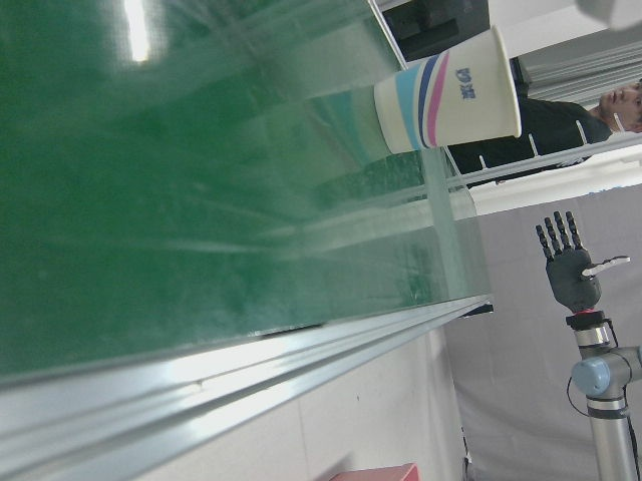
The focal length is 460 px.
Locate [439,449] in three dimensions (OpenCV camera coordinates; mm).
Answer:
(300, 535, 1183)

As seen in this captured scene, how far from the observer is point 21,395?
0.221 feet

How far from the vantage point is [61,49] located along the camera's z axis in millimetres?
85

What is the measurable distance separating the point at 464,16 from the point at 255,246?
1.136m

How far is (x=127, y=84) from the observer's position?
0.323 ft

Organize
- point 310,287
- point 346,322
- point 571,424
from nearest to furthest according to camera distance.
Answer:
1. point 310,287
2. point 346,322
3. point 571,424

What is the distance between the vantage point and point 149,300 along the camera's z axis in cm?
9.2

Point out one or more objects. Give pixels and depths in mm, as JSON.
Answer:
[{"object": "cup", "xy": [451, 90], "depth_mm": 322}]

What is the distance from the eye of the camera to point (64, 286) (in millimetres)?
77

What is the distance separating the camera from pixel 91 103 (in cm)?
8.9

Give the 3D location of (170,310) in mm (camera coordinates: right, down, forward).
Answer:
(-32, 15, 97)

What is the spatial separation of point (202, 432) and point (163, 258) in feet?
0.127

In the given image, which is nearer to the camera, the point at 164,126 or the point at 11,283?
the point at 11,283

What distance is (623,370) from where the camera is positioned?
3.345 feet

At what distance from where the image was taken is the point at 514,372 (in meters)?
1.503

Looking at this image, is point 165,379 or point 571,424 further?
point 571,424

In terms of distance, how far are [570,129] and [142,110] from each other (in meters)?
1.760

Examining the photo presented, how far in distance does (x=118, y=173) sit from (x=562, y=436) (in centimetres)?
168.0
